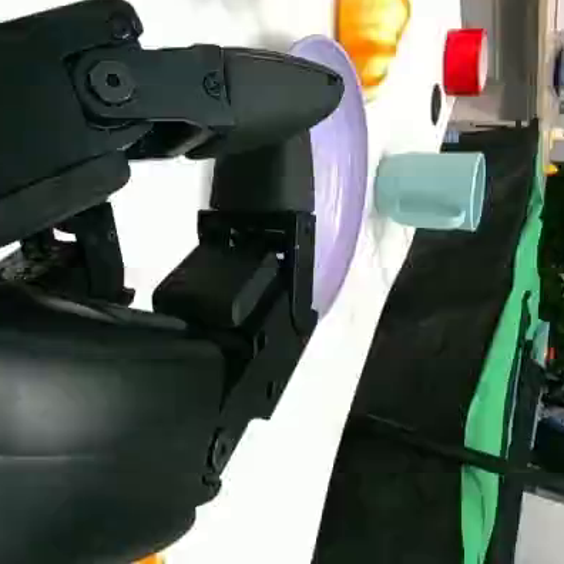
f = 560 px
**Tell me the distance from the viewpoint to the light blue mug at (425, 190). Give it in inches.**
Close to 21.2 inches.

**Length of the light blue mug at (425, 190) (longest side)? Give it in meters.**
Somewhere around 0.106 meters.

